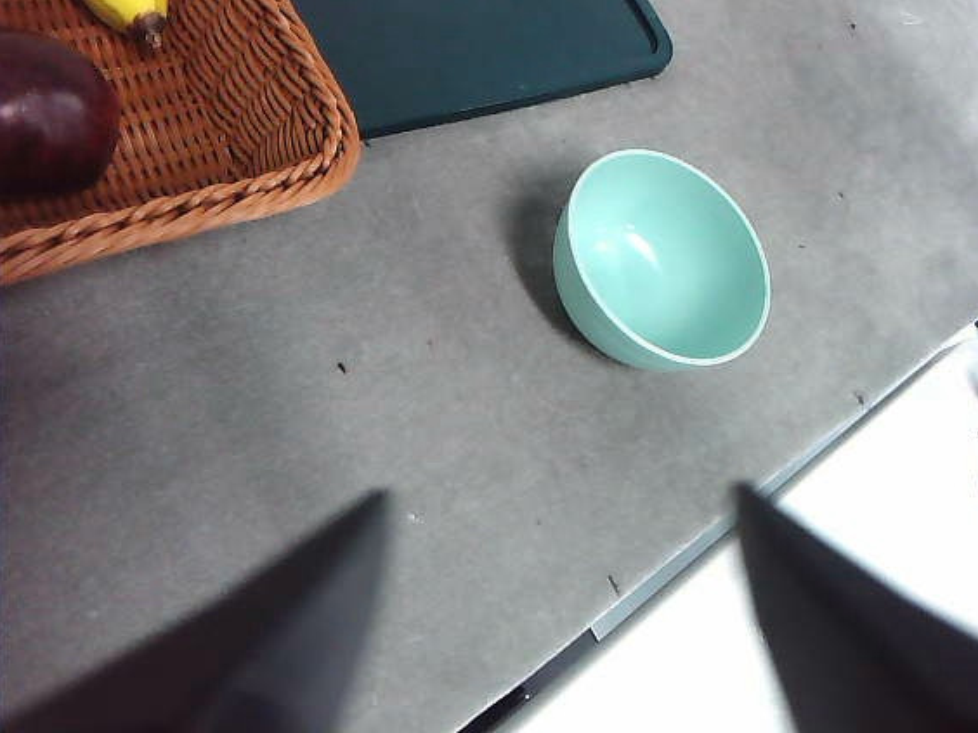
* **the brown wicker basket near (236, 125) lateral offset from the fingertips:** Left 0.15 m.
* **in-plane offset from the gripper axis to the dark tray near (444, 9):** Left 0.07 m, up 0.08 m.
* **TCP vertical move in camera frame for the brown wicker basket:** Up.
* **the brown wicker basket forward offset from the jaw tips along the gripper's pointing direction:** 0.25 m.
